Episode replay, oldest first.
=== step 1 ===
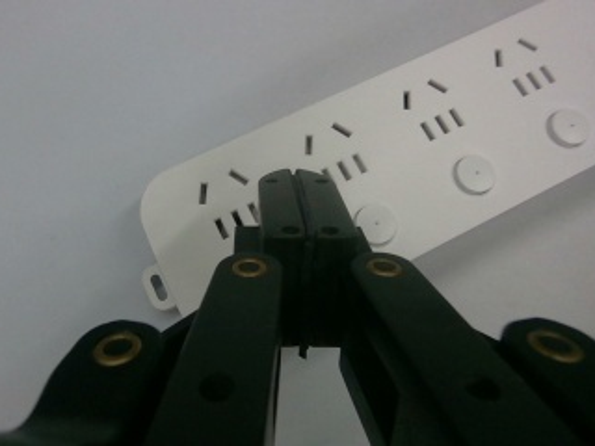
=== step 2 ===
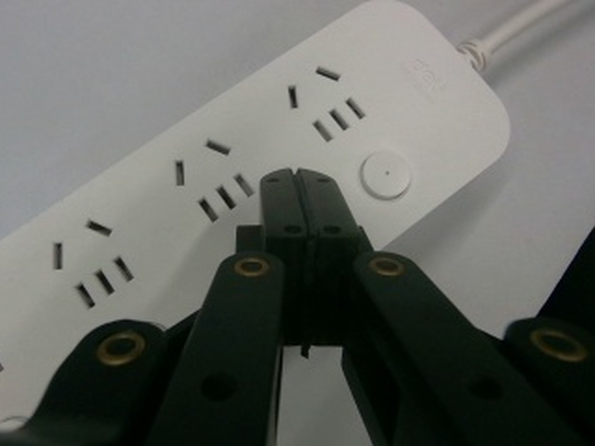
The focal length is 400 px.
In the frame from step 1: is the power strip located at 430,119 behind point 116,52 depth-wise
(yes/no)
no
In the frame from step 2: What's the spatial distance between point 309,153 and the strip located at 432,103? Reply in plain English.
Best guess: 4.2 centimeters.
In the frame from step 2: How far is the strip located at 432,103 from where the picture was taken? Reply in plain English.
I'd estimate 12.8 centimeters.
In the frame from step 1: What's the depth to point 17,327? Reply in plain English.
Estimated at 15.0 centimeters.
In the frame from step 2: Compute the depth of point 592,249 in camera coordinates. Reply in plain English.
18.7 centimeters or so.
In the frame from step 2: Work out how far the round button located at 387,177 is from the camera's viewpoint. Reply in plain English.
It's roughly 12.0 centimeters from the lens.
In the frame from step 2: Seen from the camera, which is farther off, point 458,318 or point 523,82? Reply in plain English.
Point 523,82, it's more distant.
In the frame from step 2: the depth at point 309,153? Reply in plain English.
Looks like 12.1 centimeters.
